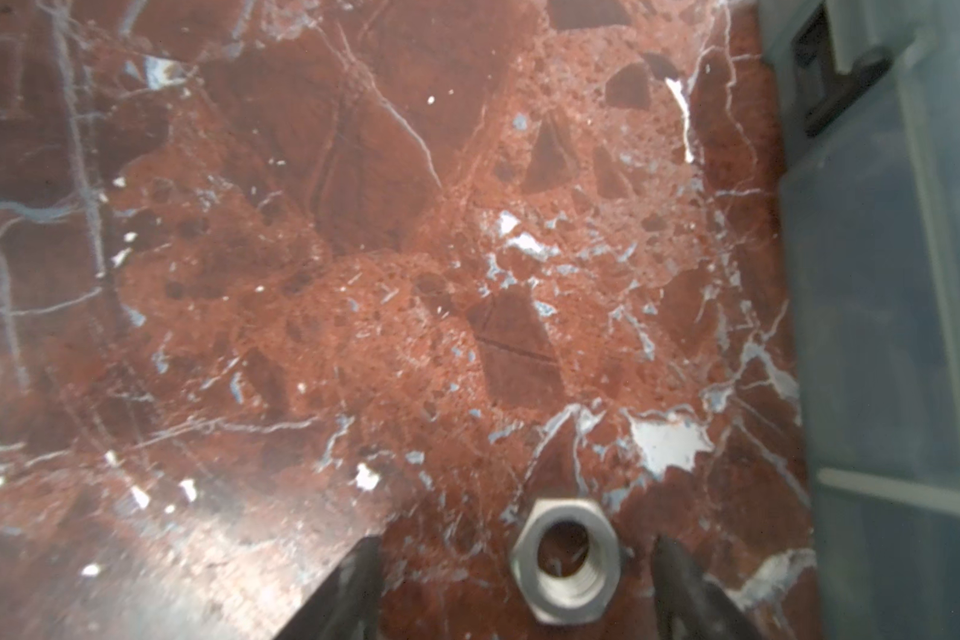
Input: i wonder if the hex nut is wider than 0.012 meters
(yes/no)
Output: Yes.
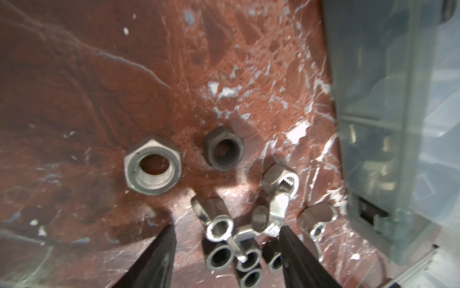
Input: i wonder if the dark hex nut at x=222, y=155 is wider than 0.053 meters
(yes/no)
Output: No.
